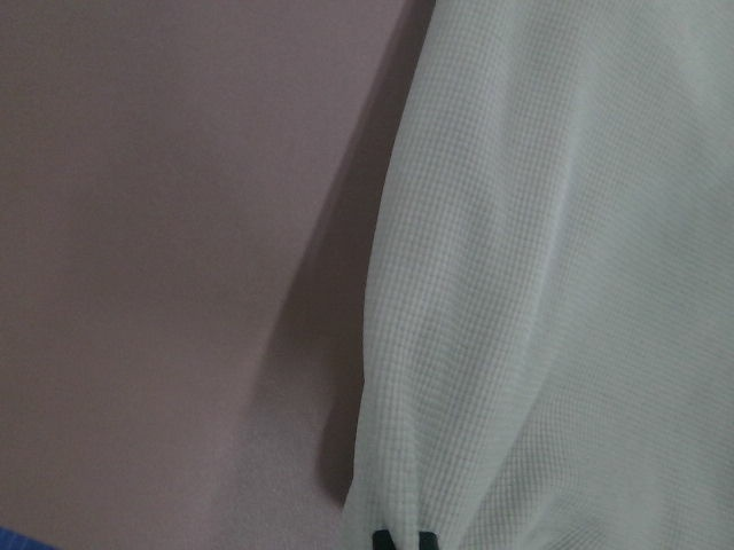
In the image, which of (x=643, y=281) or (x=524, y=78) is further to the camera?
(x=643, y=281)

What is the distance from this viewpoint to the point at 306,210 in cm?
18.4

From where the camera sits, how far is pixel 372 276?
0.534 ft

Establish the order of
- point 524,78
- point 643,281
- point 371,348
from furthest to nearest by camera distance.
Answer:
point 643,281
point 524,78
point 371,348

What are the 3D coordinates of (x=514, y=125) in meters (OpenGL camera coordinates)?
(0.049, 0.051, -0.178)

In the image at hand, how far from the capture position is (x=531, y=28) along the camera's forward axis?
0.603 ft

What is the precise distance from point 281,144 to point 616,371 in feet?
0.51

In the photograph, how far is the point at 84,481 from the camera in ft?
0.56

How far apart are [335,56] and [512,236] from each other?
87mm

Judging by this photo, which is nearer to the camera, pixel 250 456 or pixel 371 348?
pixel 371 348

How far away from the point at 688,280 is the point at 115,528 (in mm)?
235

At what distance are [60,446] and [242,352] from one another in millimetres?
63

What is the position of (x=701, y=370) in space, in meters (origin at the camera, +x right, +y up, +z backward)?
(0.141, -0.039, -0.225)

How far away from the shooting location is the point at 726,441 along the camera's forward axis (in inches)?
9.04

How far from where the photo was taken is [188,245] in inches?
6.91

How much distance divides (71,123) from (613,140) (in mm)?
187

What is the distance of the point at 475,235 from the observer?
6.56 inches

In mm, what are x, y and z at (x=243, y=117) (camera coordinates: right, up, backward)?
(-41, 54, -179)

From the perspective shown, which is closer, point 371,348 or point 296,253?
point 371,348

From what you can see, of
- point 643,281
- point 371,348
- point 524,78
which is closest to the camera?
point 371,348

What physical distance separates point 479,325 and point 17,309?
143mm

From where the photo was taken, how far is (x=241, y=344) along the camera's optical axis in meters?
0.18

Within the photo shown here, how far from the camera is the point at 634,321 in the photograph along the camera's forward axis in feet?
0.70
